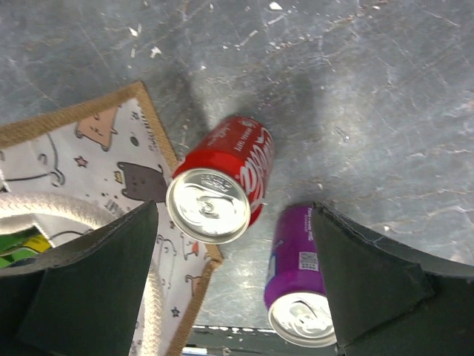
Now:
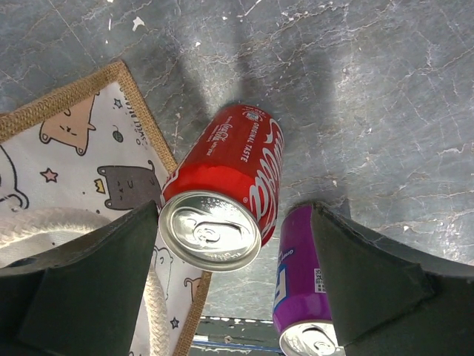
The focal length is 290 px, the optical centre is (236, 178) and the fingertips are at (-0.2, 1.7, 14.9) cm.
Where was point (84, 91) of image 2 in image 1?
[110, 101]
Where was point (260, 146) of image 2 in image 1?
[251, 143]
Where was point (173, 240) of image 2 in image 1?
[178, 215]
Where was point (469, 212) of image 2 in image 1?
[440, 212]
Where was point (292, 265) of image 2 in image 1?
[281, 252]
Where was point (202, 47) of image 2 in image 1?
[207, 70]
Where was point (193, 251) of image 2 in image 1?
[194, 225]
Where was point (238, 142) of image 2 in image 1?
[233, 138]
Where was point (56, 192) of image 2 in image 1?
[85, 175]
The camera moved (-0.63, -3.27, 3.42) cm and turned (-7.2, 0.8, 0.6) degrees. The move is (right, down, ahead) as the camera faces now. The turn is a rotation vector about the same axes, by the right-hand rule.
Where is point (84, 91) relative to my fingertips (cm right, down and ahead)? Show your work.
In image 1: (110, 101)
Lens distortion: small
Without the rotation = (110, 101) rotated by (7.2, -0.8, -0.6) degrees = (99, 61)
Parallax in y = 61 - 91 = -30 px
Pixels from centre = 61 - 178 = -117 px
Depth = (focal length · move down - pixels from centre · move ahead) / parallax = (290 · (-3.27) - (-117) · 3.42) / (-30) = (-948.3 - (-400.14)) / (-30) = -548.16 / (-30) = 18.3 cm
Right of the camera ≈ -9.7 cm
Down from the camera ≈ -5.6 cm
Offset = (right, down, depth) - fingertips = (-9.7, -5.6, 18.3) - (-0.2, 1.7, 14.9) = (-9.5, -7.3, 3.4) cm
If I closed now, would that point be between the fingertips? no
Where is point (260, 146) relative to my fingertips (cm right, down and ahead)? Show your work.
In image 1: (251, 143)
Lens distortion: small
Without the rotation = (251, 143) rotated by (7.2, -0.8, -0.6) degrees = (247, 105)
Parallax in y = 105 - 146 = -41 px
Pixels from centre = 105 - 178 = -73 px
Depth = (focal length · move down - pixels from centre · move ahead) / parallax = (290 · (-3.27) - (-73) · 3.42) / (-41) = (-948.3 - (-249.66)) / (-41) = -698.64 / (-41) = 17.0 cm
Right of the camera = (x - centre x) · depth / focal length = (260 - 236) · 17.0 / 290 = 1.4 cm
Down from the camera = (y - centre y) · depth / focal length = (146 - 178) · 17.0 / 290 = -1.9 cm
Offset = (right, down, depth) - fingertips = (1.4, -1.9, 17.0) - (-0.2, 1.7, 14.9) = (1.6, -3.6, 2.1) cm
If I closed now, would that point be between the fingertips? no
